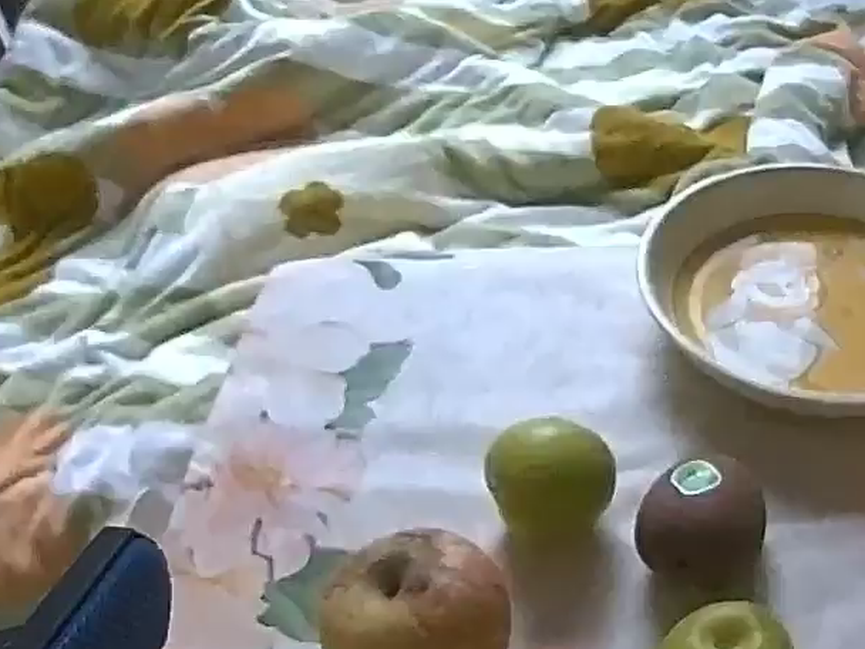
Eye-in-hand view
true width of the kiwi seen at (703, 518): 5.1 centimetres
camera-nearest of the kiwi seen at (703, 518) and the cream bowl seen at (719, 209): The kiwi
